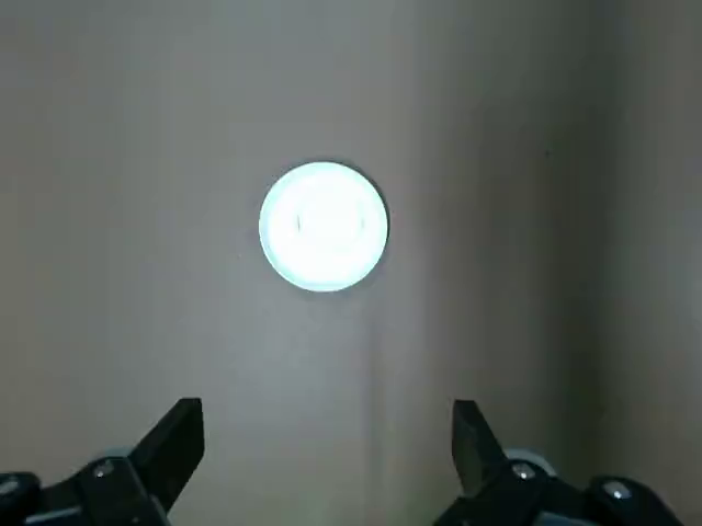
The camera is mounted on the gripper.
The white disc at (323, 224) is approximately 0.188 m in width.
